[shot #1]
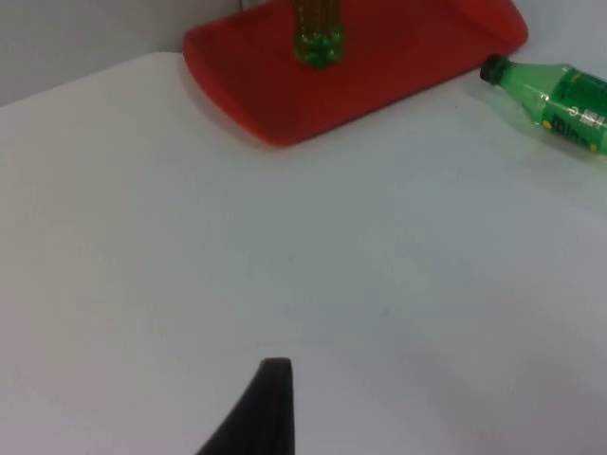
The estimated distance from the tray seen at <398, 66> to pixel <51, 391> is 49.4 centimetres.
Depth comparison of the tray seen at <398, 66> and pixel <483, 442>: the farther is the tray seen at <398, 66>.
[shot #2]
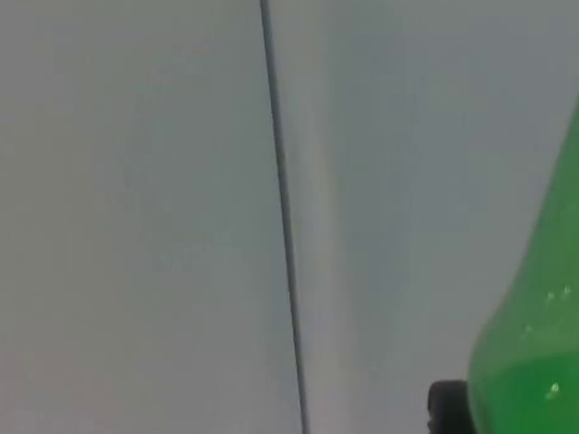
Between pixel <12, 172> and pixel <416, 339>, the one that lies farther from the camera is pixel <416, 339>.
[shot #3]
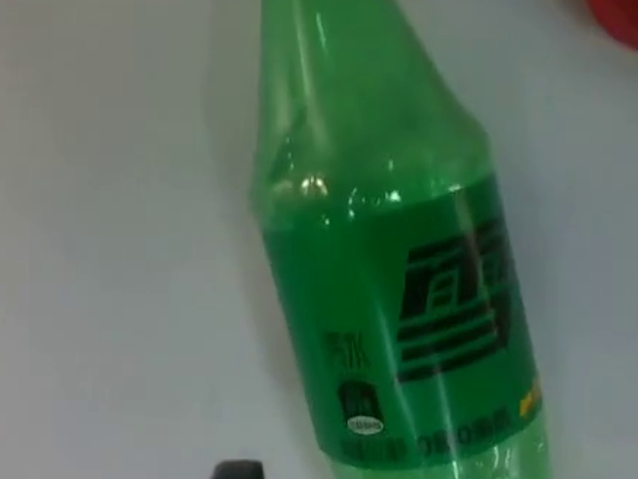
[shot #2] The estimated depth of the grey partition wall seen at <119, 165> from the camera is 25.0 centimetres.
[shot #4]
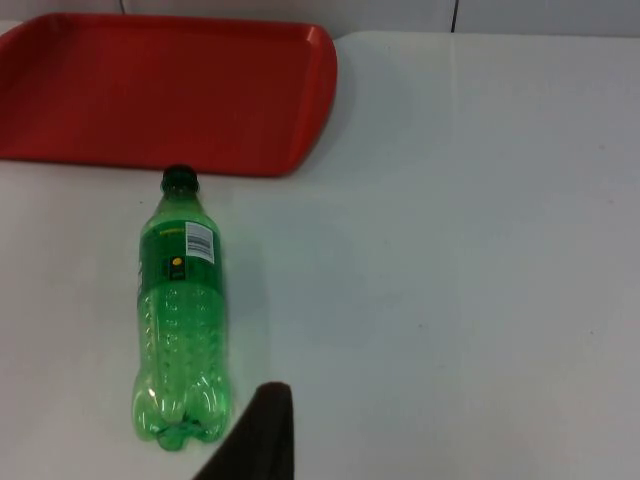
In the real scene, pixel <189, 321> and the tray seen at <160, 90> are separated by 34.9 centimetres, point to point.
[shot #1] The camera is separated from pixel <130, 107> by 66.9 centimetres.
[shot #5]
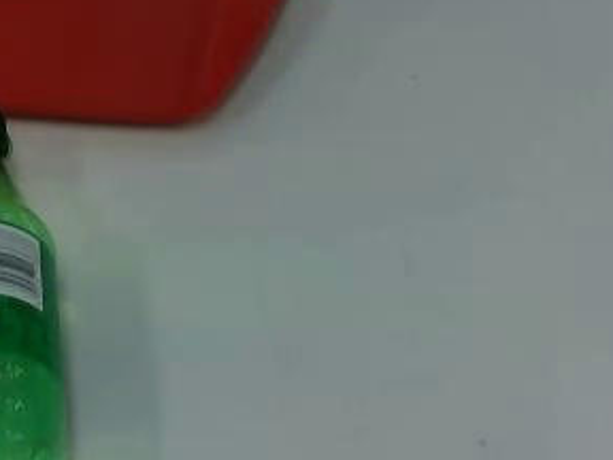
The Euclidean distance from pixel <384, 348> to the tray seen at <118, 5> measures 23.7 centimetres.
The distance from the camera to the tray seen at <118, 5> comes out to 62.9 centimetres.
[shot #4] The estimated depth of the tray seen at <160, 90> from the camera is 66.2 centimetres.
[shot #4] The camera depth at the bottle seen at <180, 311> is 40.9 centimetres.
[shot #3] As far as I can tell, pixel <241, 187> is 25.0 centimetres from the camera.
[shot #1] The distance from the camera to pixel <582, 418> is 40.4 centimetres.
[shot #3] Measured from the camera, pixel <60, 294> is 24.1 centimetres away.
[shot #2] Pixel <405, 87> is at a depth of 25.7 centimetres.
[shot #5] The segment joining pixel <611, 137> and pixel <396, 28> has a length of 11.7 centimetres.
